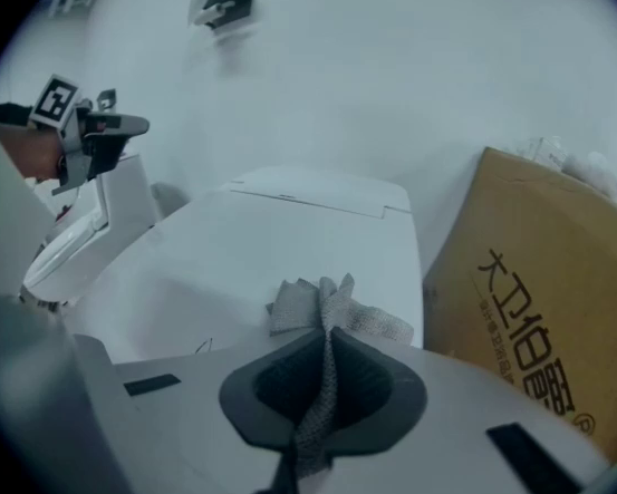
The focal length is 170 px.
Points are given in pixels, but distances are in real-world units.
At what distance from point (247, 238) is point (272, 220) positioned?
4.8 centimetres

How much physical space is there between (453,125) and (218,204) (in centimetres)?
61.2

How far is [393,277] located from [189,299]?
20.5cm

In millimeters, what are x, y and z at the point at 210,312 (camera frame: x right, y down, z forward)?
(-88, 58, 137)

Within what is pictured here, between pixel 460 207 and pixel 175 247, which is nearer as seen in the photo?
pixel 175 247

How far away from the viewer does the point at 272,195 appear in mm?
308

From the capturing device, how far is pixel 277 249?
197mm

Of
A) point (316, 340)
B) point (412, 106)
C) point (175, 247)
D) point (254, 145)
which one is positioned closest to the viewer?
point (316, 340)

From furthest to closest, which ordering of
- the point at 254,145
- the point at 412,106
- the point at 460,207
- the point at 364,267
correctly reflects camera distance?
the point at 254,145 → the point at 460,207 → the point at 412,106 → the point at 364,267

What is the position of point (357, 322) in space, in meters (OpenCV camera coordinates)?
(0.035, 0.056, 0.115)

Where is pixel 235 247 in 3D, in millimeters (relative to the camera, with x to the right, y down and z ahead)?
(-89, 0, 202)

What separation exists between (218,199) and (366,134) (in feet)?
1.384

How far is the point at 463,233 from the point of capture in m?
0.384

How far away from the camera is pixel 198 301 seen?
144mm

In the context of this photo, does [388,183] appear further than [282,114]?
No

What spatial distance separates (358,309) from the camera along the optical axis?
120 mm

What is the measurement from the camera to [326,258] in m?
0.184

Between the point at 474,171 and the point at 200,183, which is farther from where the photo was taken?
the point at 200,183

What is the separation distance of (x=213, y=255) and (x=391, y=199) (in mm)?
311

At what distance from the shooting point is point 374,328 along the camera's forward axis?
0.366ft

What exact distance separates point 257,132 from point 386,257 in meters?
0.585

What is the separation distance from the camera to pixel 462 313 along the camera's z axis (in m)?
0.315

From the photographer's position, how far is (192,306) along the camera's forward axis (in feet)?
0.462
